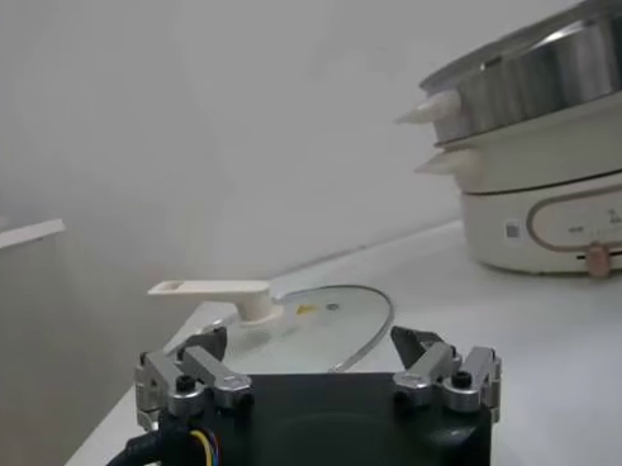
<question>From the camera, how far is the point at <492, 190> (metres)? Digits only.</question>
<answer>0.418</answer>
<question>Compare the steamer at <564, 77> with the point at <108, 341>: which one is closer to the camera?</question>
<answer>steamer at <564, 77></answer>
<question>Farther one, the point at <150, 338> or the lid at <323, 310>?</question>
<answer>point at <150, 338></answer>
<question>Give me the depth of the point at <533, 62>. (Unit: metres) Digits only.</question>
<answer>0.350</answer>
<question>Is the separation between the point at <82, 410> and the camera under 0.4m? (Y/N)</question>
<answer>N</answer>
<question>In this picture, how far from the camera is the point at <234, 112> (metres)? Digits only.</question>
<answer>0.760</answer>
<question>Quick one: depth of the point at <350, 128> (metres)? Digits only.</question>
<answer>0.757</answer>
